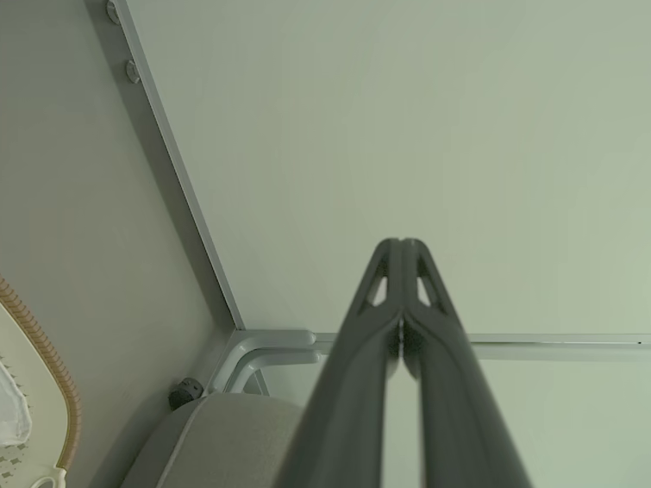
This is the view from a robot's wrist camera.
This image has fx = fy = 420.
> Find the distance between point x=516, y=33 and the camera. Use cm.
51.9
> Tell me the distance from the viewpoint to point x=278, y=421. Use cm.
71.5
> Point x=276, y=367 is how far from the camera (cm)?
104.4
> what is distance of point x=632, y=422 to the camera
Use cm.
92.1
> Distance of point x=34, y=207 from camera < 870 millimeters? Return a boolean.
True
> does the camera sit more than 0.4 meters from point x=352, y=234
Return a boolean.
True
